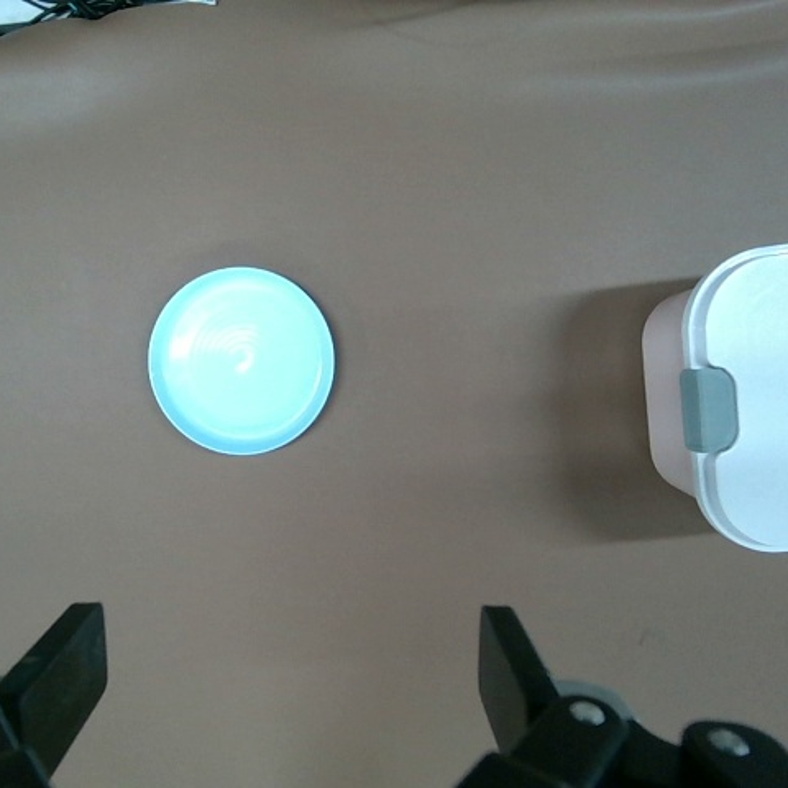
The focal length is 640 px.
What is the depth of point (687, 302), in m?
0.498
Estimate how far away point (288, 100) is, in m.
0.632
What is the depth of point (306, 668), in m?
0.663
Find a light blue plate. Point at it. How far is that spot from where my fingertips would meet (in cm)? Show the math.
Where the fingertips would meet: at (291, 641), depth: about 16.4 cm
Light blue plate: at (240, 348), depth: about 64.0 cm
Ahead = object depth - fingertip depth = 64.0 - 16.4 = 47.6 cm
Right of the fingertips: about -8.1 cm
Down from the fingertips: about -11.5 cm
Straight-line distance = sqrt(ahead^2 + right^2 + down^2) = sqrt(47.6^2 + (-8.1)^2 + (-11.5)^2) = 49.6 cm
